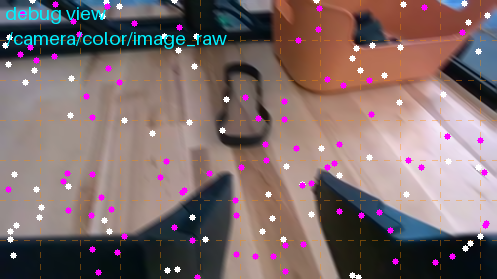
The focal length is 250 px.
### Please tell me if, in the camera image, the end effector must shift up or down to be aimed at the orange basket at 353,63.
Up.

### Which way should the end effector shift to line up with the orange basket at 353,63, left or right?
Right.

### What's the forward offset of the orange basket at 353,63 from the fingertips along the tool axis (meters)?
About 0.223 m.

